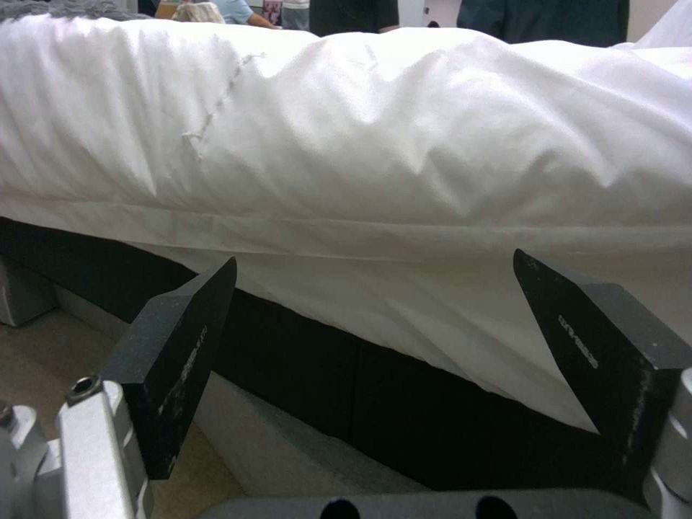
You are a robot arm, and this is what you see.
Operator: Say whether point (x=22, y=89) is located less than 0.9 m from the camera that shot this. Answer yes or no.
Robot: Yes.
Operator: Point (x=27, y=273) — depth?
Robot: 0.860 m.
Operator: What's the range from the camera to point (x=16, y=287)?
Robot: 0.861 m.
